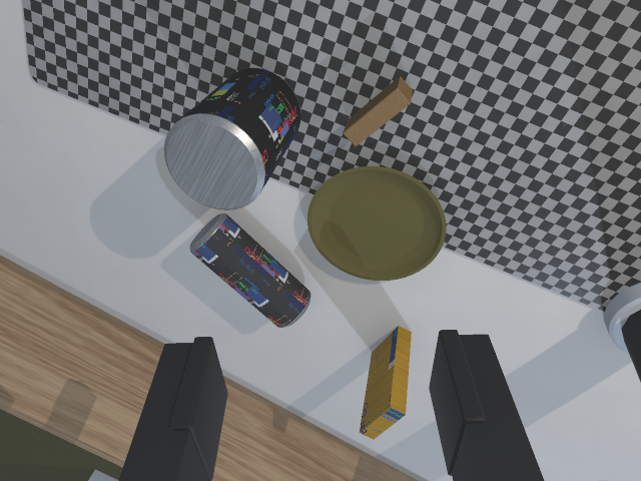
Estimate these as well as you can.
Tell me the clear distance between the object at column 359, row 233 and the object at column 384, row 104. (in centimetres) 2.7 centimeters
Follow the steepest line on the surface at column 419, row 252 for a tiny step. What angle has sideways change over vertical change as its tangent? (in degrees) 70 degrees
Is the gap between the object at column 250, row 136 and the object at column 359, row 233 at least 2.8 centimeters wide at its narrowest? yes
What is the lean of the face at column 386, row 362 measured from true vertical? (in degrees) 0 degrees
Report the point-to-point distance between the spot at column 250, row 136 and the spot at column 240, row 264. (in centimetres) 18.4 centimeters
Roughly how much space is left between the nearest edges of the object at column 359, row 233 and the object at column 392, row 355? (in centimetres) 8.0 centimeters
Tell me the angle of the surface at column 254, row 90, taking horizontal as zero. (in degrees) 90 degrees
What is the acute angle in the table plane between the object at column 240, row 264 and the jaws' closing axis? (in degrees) 49 degrees
